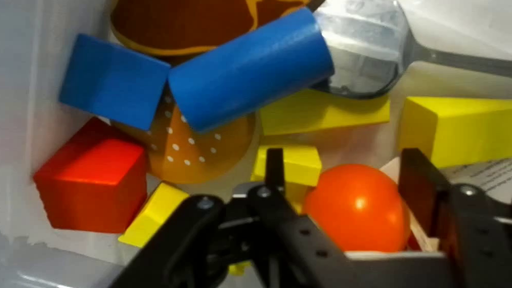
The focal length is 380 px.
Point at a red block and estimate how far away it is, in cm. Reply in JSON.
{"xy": [94, 179], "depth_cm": 15.0}
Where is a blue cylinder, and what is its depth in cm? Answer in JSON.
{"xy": [252, 68], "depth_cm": 13.5}
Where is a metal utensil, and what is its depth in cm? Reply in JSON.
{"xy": [364, 41], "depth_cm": 15.7}
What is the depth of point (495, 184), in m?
0.196
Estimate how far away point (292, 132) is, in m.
0.173
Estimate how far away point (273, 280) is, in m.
0.107
